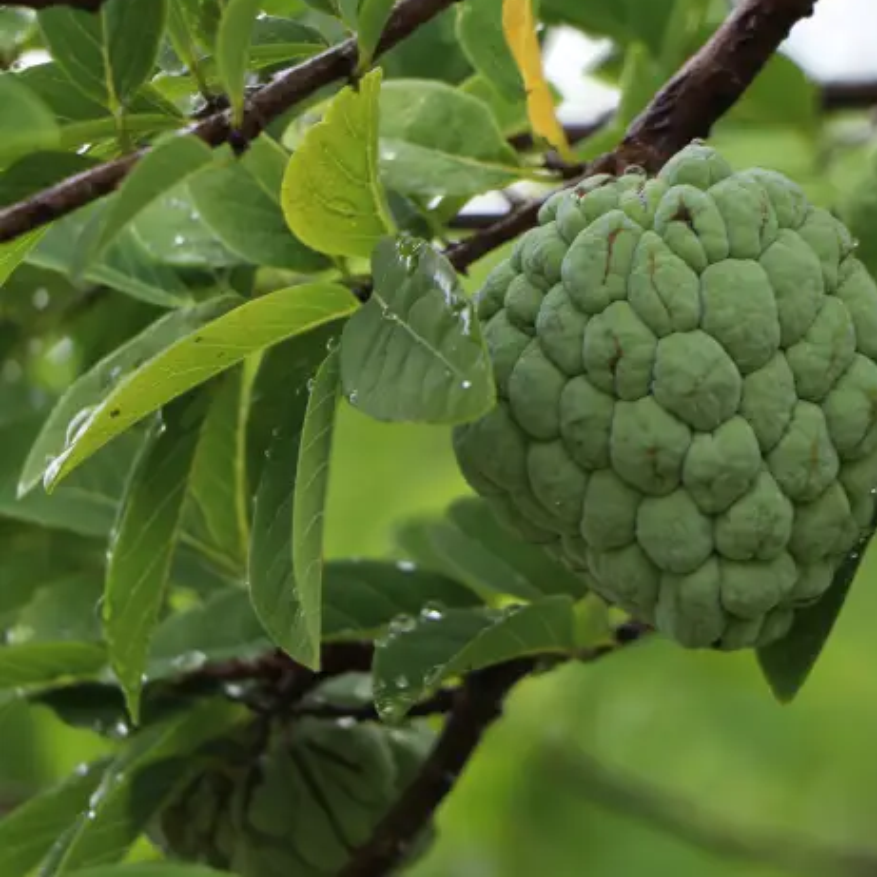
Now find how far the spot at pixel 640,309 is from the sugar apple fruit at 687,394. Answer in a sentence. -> The segment joining the sugar apple fruit at 687,394 and the spot at pixel 640,309 has a length of 1.7 centimetres.
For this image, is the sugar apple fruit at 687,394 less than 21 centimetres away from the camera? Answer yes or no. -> no
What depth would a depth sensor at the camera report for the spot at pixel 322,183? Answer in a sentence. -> The distance between the lens and the spot at pixel 322,183 is 48.1 centimetres.
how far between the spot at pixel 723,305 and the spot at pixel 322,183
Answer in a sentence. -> The actual distance between the spot at pixel 723,305 and the spot at pixel 322,183 is close to 7.4 centimetres.
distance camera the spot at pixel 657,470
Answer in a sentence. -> The spot at pixel 657,470 appears at a camera distance of 47.5 centimetres.
